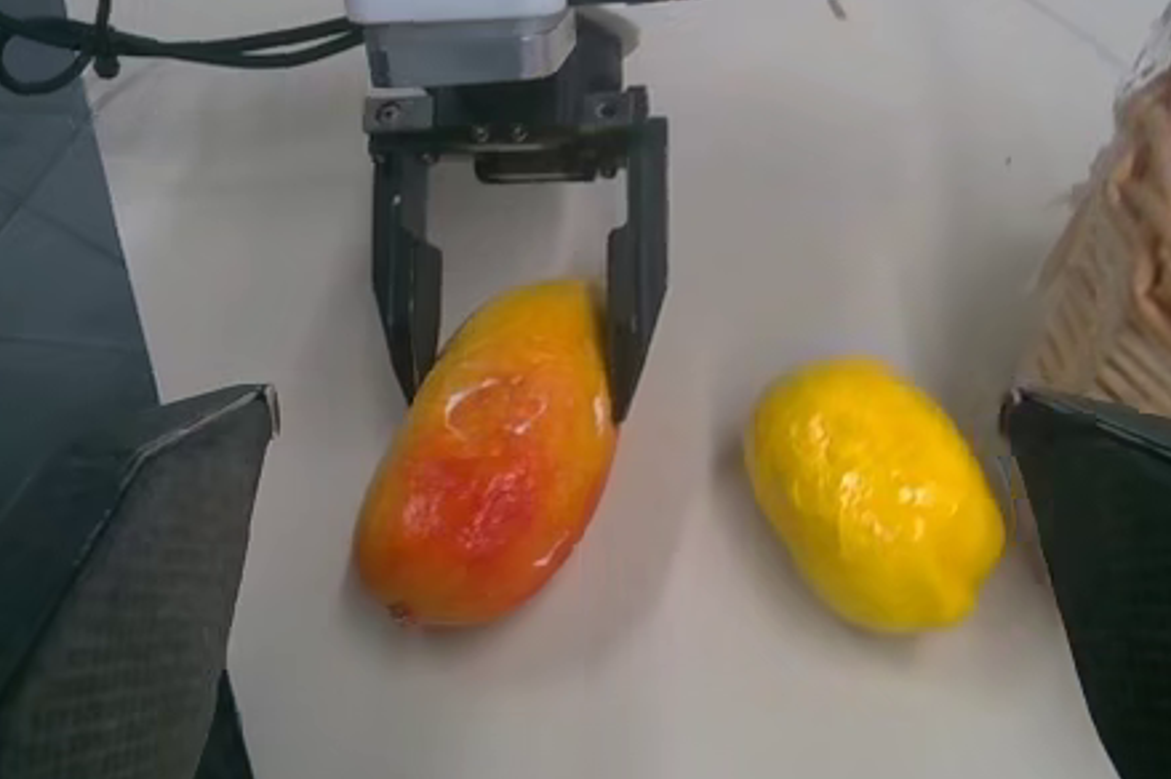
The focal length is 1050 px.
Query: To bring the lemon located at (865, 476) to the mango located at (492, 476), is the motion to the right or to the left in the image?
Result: left
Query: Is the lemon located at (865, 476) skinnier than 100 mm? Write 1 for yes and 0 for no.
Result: 1
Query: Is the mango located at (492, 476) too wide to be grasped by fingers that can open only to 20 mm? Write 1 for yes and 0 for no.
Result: 1
